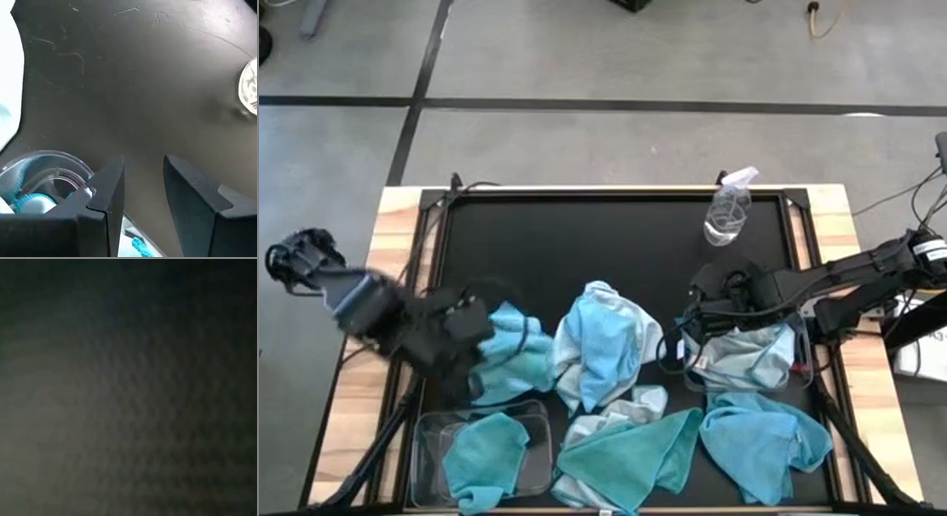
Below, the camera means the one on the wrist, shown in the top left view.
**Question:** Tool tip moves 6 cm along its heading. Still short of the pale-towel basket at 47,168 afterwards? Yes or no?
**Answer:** yes

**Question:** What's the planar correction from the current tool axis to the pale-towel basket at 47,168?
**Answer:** left: 8.7 cm, down: 5.8 cm

